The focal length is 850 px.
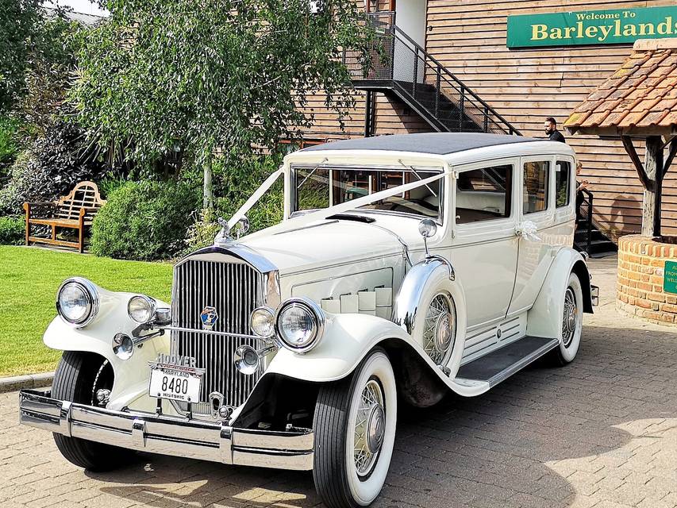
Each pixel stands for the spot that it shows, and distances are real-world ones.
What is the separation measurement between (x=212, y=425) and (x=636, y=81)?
760 centimetres

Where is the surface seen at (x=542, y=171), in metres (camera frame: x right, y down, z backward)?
(1.71, -0.69, -7.07)

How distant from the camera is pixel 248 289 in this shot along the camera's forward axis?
4510mm

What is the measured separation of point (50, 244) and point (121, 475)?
10.8 m

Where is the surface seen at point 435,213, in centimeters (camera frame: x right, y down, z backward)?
(66, -28, -579)

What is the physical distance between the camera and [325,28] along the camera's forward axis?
13.1 metres

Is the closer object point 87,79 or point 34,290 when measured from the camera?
point 34,290

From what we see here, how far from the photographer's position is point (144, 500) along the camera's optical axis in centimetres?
441

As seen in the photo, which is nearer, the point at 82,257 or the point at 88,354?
the point at 88,354

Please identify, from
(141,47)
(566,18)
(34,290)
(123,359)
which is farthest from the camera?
(566,18)

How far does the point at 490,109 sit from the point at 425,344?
37.5 feet

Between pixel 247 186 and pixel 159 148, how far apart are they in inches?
57.4

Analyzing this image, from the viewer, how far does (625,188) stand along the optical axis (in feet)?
49.6

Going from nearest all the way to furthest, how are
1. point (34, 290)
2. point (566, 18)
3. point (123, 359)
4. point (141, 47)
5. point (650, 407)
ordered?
point (123, 359)
point (650, 407)
point (34, 290)
point (141, 47)
point (566, 18)

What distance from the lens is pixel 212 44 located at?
11.7 meters

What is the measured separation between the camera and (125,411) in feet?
14.4

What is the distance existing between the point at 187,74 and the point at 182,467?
7.85 metres

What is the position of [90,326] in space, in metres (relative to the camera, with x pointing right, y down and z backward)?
(-1.40, 0.41, -4.79)

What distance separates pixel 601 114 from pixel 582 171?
655 cm

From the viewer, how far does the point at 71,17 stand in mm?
27334

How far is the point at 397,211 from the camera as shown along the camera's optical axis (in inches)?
235

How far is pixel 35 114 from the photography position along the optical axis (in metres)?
19.2

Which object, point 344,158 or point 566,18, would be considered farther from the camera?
point 566,18
